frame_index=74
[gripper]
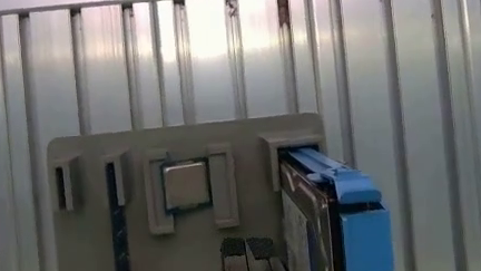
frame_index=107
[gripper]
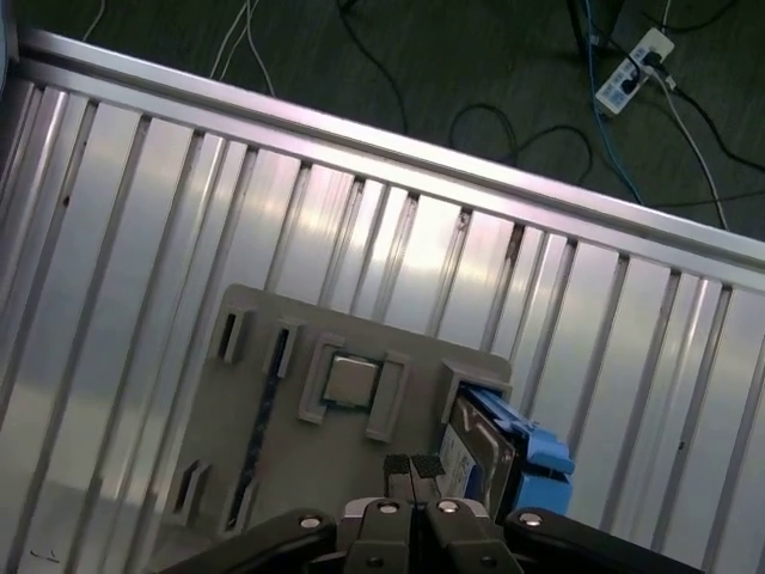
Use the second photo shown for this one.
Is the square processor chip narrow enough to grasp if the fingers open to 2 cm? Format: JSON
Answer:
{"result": false}
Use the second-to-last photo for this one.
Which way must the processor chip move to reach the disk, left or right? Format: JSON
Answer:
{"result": "right"}
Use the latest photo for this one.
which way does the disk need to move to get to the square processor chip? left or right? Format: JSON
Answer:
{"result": "left"}
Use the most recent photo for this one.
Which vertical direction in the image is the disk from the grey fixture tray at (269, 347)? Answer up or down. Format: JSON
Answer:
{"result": "down"}
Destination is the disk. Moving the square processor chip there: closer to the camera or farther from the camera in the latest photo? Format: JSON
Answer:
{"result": "closer"}
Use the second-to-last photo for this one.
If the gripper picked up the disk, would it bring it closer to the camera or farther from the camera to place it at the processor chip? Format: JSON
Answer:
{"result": "farther"}
